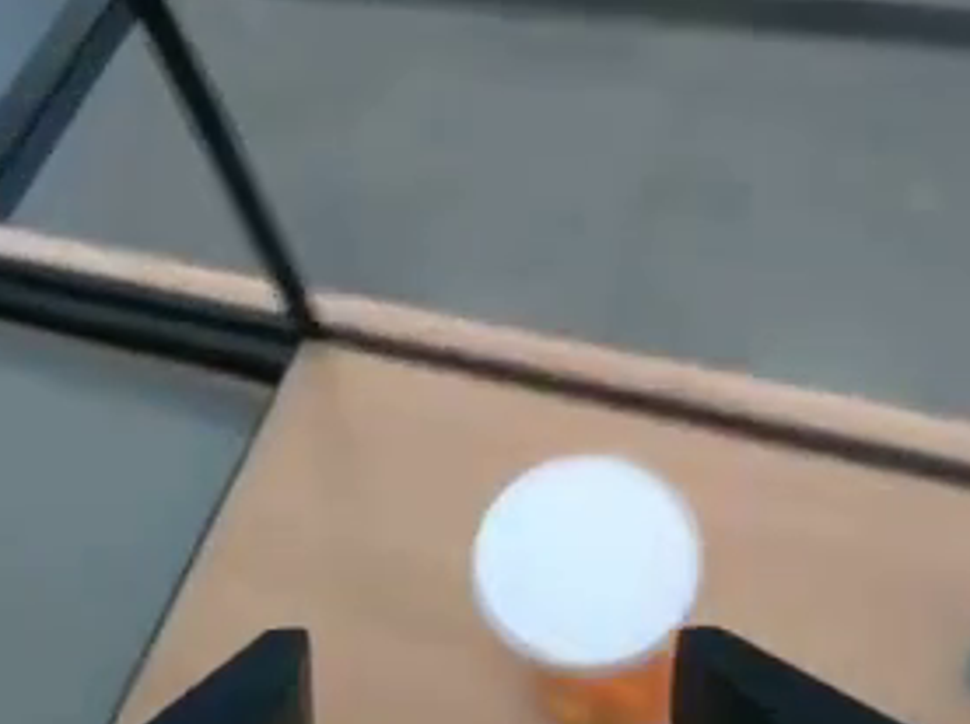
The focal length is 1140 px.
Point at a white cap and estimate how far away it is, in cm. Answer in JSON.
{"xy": [583, 550], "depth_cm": 22.5}
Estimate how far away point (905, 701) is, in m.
0.261
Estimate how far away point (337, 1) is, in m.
1.773
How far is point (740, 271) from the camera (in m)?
1.378
